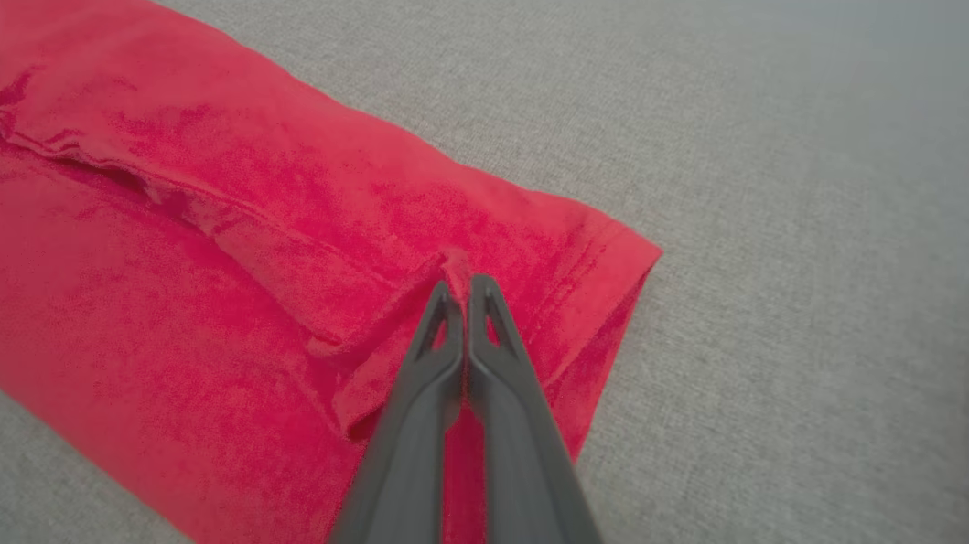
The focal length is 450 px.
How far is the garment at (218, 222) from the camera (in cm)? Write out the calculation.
Physical span: about 15.1 cm
Endpoints: (97, 462), (292, 76)
Span in pixels = sqrt((292 - 97)^2 + (462 - 76)^2) = 432 px
Depth = focal length * physical span / span in pixels = 450 * 15.1 / 432 = 15.7 cm
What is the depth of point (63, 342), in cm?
14.2
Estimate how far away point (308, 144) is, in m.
0.165
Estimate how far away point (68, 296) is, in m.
0.149
